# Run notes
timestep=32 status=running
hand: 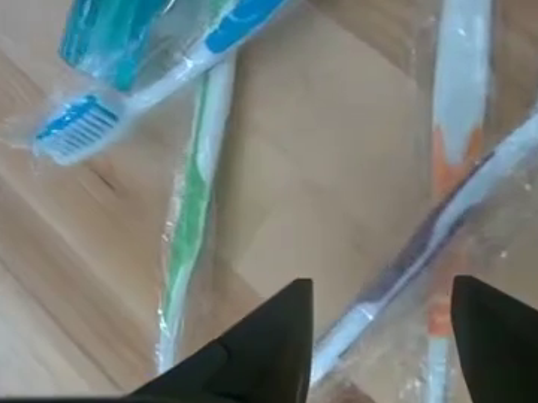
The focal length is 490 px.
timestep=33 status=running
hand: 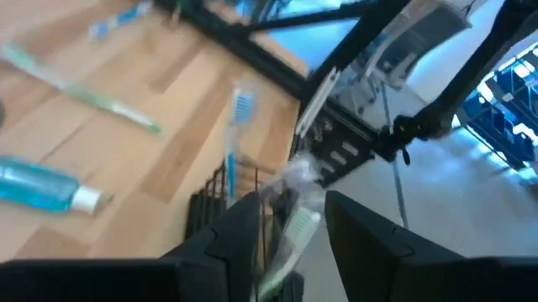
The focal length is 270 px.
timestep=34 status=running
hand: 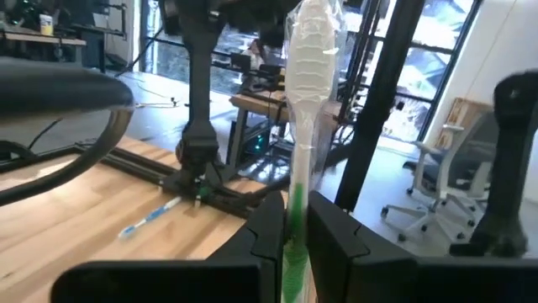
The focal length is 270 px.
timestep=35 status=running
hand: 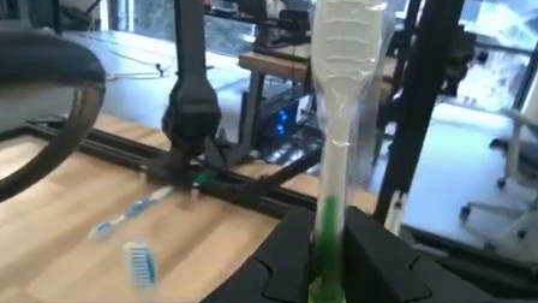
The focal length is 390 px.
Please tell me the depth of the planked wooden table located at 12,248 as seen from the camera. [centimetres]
50.3 centimeters
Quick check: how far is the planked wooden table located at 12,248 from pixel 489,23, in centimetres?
499.8 centimeters
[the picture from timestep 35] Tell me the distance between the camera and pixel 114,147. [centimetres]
78.6 centimeters
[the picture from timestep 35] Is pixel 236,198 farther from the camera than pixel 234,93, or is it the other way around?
pixel 234,93
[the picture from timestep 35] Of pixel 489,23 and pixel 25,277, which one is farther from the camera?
pixel 489,23
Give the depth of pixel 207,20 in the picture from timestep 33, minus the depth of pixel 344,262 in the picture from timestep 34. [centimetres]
48.3 centimeters
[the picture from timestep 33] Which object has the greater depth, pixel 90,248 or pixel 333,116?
pixel 333,116
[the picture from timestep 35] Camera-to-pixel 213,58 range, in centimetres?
501.1 centimeters
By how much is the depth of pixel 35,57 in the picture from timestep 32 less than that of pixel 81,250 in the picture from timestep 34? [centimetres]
24.4 centimeters
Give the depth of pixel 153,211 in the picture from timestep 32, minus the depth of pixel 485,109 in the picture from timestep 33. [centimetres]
-372.3 centimeters
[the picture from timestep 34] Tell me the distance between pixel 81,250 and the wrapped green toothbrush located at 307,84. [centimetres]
52.2 centimeters
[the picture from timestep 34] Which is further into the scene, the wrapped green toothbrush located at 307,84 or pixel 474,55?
pixel 474,55
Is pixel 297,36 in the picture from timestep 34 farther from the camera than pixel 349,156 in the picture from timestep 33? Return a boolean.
false
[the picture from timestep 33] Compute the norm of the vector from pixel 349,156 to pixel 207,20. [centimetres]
44.6 centimeters
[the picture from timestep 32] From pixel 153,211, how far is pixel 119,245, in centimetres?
2.2 centimeters
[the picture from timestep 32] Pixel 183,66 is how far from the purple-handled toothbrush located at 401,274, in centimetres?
9.4 centimeters
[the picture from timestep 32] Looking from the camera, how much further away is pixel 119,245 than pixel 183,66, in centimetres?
3.8 centimeters
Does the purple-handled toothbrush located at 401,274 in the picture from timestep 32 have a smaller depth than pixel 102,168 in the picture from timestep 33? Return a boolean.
true
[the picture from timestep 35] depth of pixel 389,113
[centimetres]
51.6 centimeters
